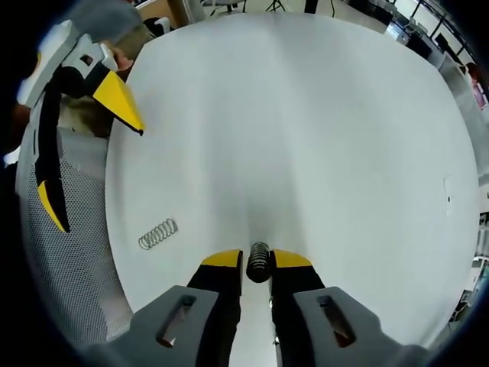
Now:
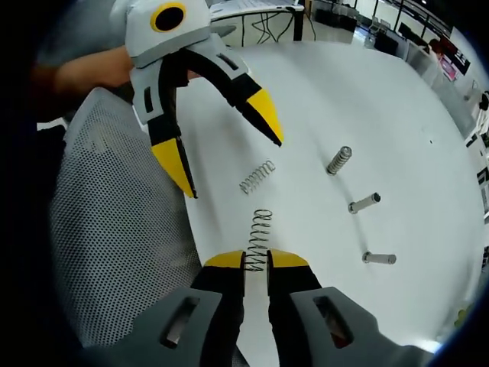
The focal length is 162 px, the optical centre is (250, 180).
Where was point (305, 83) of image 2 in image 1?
[284, 74]
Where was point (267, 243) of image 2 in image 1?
hidden
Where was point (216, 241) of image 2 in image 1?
[132, 276]
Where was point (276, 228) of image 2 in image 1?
hidden
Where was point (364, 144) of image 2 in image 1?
[347, 203]
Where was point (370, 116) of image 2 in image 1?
[378, 147]
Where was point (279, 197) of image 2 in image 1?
[183, 260]
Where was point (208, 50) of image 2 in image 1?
moved
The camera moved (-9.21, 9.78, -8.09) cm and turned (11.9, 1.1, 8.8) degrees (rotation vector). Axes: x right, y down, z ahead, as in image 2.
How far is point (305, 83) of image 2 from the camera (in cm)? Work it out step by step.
Same point in image 1: (284, 74)
Lens distortion: too large to triangulate
Estimated depth: about 28.1 cm
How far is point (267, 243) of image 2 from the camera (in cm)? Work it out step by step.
Same point in image 1: hidden, so can't triangulate
Estimated depth: about 18.1 cm
